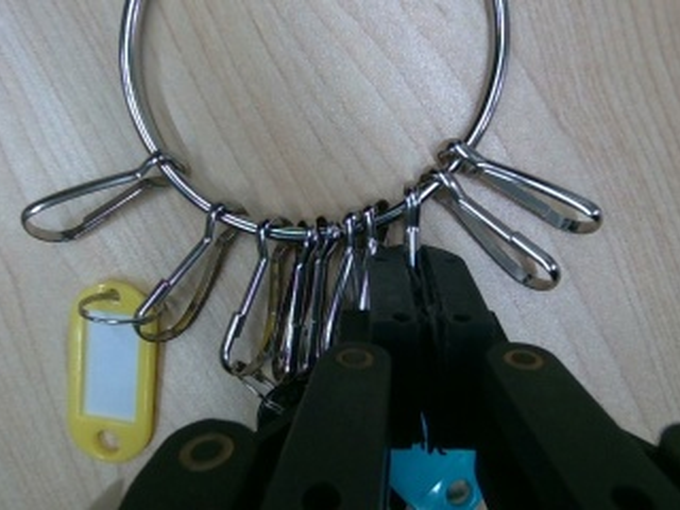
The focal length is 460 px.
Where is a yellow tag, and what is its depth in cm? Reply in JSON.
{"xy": [113, 372], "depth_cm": 11.3}
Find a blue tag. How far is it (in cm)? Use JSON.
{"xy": [430, 477], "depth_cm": 9.7}
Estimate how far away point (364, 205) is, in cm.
10.9
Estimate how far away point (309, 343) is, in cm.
9.5
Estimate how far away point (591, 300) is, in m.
0.11
